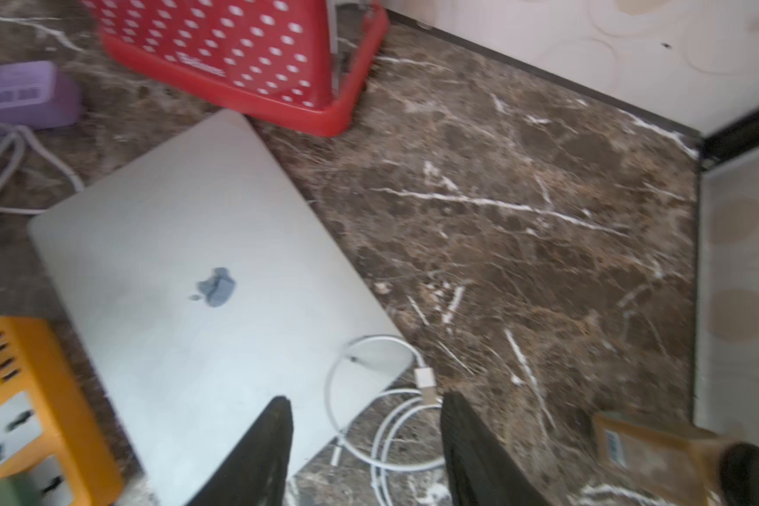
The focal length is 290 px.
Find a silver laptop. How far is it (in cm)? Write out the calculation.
Location: (217, 300)
Endpoints: (132, 162), (305, 462)
Size in pixels = sqrt((305 - 132)**2 + (462 - 162)**2) = 346 px
Real size ~ 30.0 cm
Depth = focal length * real size / size in pixels = 290 * 30.0 / 346 = 25.1 cm
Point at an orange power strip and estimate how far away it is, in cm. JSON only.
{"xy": [20, 406], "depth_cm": 21.1}
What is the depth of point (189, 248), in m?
0.266
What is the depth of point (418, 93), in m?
0.352
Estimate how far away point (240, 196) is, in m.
0.284
